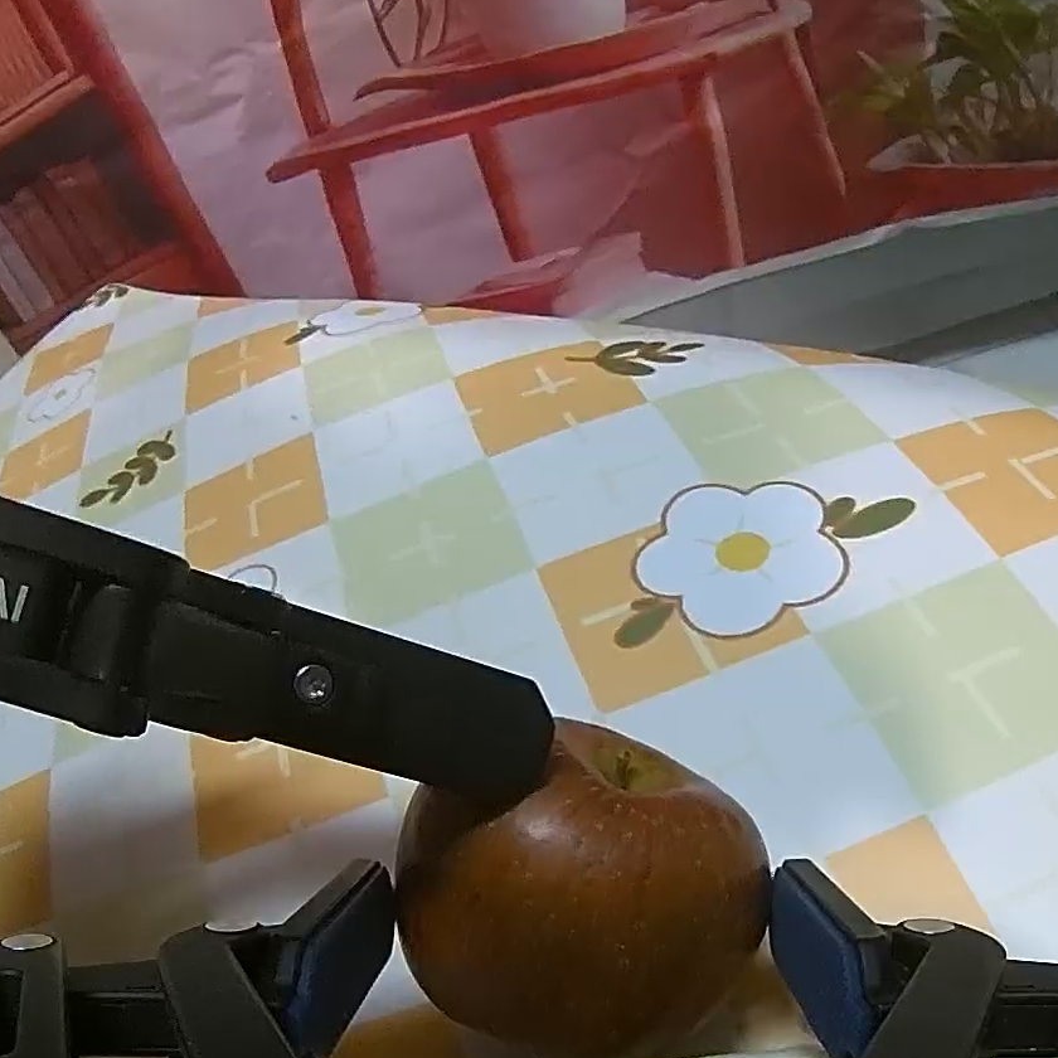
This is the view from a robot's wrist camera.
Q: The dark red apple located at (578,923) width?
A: 2.2 inches
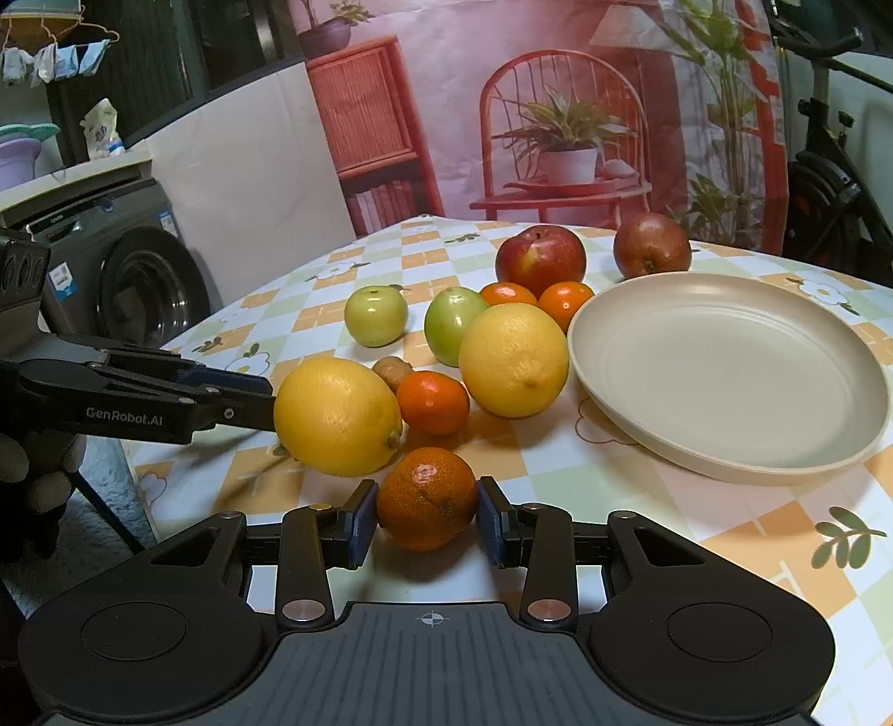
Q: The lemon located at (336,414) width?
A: 2.4 inches
